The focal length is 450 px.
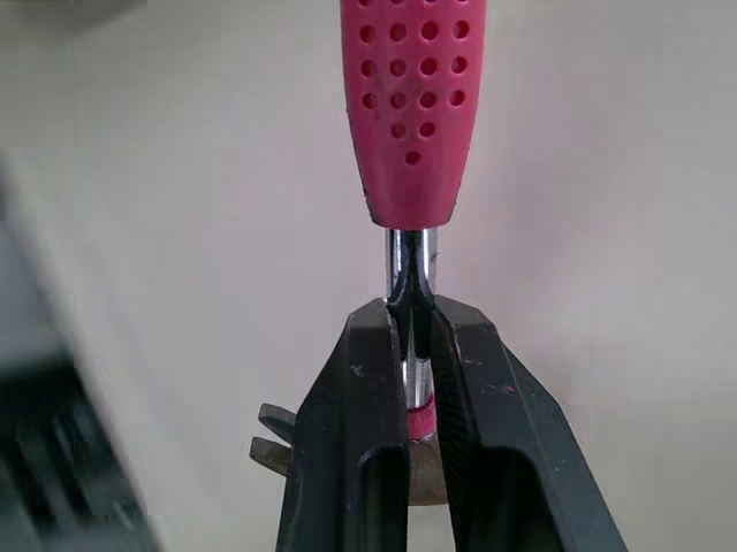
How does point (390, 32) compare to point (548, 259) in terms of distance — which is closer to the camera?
point (390, 32)

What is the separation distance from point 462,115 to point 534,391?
0.046m

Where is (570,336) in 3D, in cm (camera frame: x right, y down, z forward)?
(5.3, 1.5, 11.9)

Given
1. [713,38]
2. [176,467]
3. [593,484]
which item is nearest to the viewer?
[593,484]

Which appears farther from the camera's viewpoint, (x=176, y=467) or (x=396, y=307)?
(x=176, y=467)

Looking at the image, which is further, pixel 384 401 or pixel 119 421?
pixel 119 421

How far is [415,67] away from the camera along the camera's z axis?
0.070 meters

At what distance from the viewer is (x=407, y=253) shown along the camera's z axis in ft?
0.294

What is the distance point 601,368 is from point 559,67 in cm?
7.8

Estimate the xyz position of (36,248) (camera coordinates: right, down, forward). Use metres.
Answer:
(-0.117, -0.011, 0.155)

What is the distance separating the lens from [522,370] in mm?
69

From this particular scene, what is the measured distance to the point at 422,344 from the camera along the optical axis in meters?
0.093

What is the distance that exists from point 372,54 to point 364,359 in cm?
4.8

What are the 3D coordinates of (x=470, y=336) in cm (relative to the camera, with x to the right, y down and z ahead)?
(1.7, 1.0, 7.5)

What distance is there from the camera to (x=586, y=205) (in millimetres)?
116

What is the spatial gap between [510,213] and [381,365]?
69 mm

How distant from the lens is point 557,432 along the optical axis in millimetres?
61

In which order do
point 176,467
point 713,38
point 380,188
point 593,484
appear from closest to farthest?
point 593,484 → point 380,188 → point 713,38 → point 176,467

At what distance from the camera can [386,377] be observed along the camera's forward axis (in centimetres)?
6.6

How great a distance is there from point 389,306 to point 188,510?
11.8 centimetres

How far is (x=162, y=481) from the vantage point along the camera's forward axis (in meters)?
0.155

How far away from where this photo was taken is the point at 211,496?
15.1cm

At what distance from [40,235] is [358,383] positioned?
14.6 centimetres
